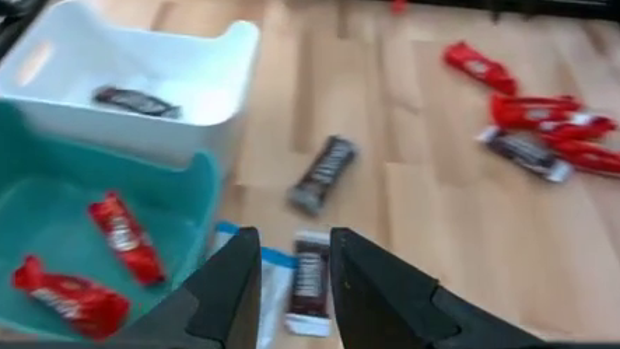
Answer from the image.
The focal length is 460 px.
In the direction the gripper is pointing, how far off is the blue-and-white bars at (279, 288)?
A: 0.041 m
B: 0.174 m
C: 0.361 m
D: 0.084 m
B
